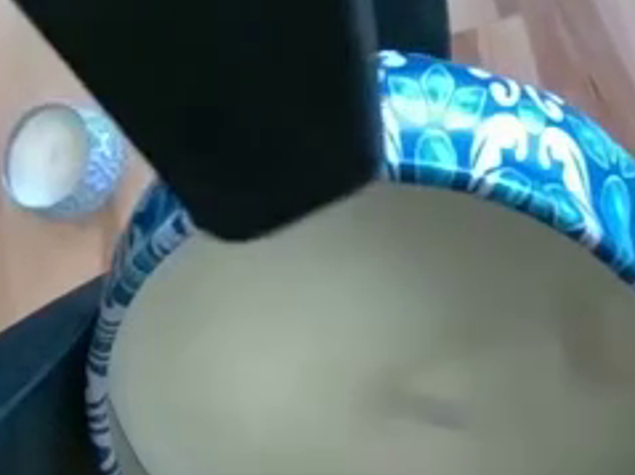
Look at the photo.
Operator: distance from camera to the point at (585, 473) (centimeters)? Number only.
Robot: 10.3
Operator: distance from camera to the blue-patterned bowl at (413, 343) (centimeters)? Number only.
Robot: 10.4
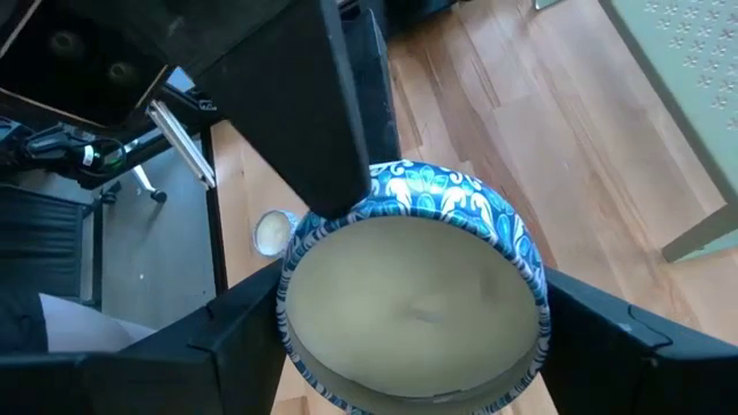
Operator: distance from camera to the point at (409, 40) (centimeters)? Number only.
Robot: 50.7
Operator: distance from camera to the point at (465, 369) (centimeters)? Number only.
Robot: 9.7
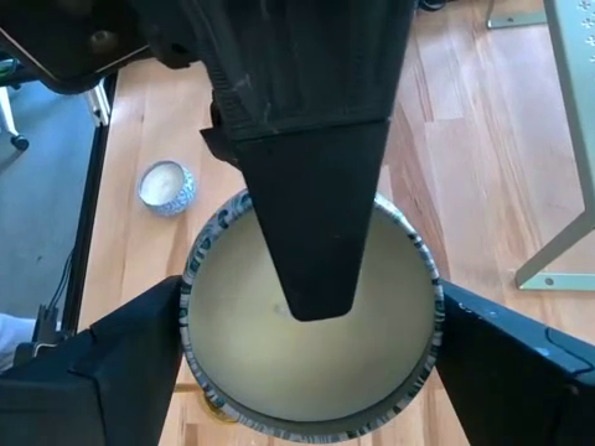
Operator: distance from camera to the blue-patterned ceramic candle cup at (239, 341) (centimeters)? Number only.
Robot: 9.4
Operator: distance from camera to the point at (363, 175) (centimeters)? Number only.
Robot: 7.5
